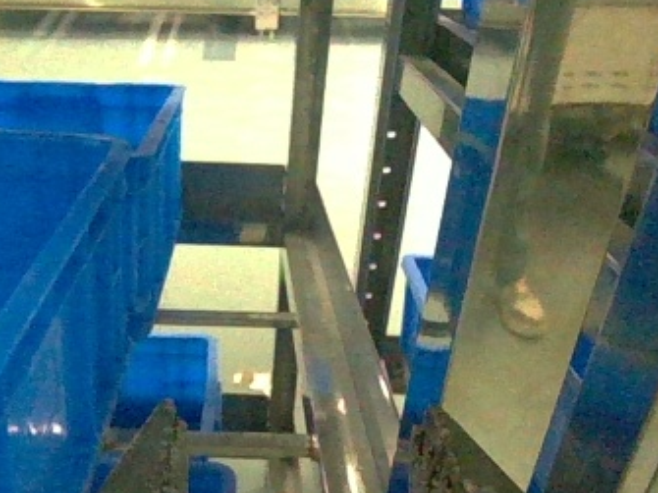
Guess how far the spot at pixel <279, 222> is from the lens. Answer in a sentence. It's 102.7 cm away.
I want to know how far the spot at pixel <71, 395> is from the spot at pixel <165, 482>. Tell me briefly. Straight line: 35.8 cm.
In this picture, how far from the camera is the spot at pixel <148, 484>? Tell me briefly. 8.0 cm from the camera.
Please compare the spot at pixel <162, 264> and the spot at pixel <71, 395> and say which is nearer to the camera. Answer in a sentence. That's the spot at pixel <71, 395>.
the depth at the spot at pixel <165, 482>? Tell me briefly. 8.0 cm.
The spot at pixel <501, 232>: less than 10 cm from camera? no
